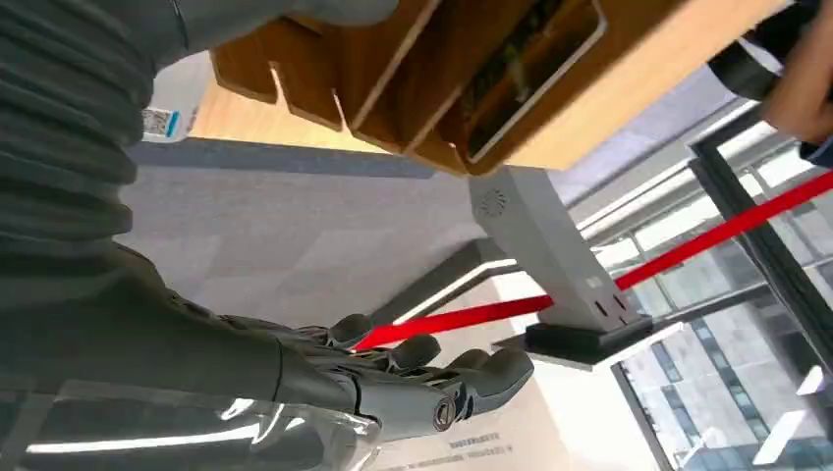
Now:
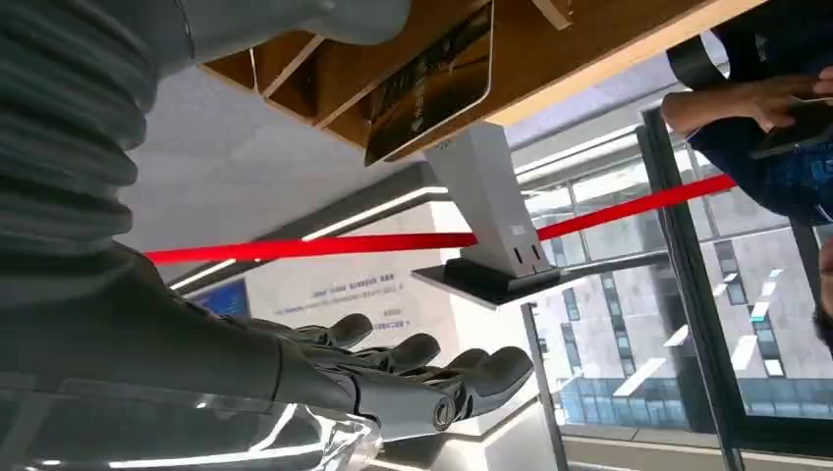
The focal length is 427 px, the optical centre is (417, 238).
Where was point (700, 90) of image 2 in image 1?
[758, 97]
